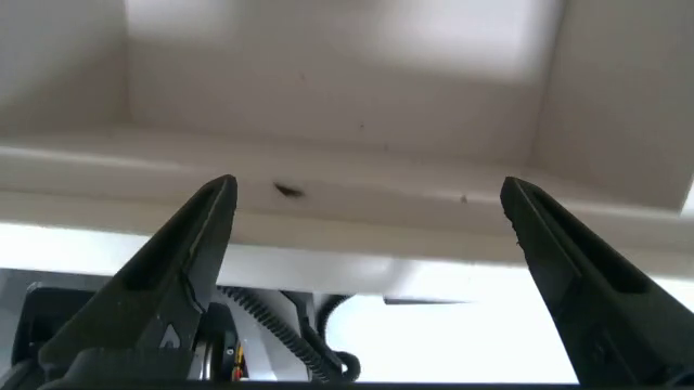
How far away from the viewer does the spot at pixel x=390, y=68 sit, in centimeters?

Roughly 27.3 centimetres from the viewpoint.

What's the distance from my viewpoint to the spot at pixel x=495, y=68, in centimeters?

Estimated at 27.4 centimetres.

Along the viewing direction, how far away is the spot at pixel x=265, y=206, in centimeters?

The depth is 14.4 centimetres.

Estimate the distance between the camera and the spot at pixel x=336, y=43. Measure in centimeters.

26.6 centimetres.

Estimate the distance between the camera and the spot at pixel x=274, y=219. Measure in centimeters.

14.1 centimetres, roughly.

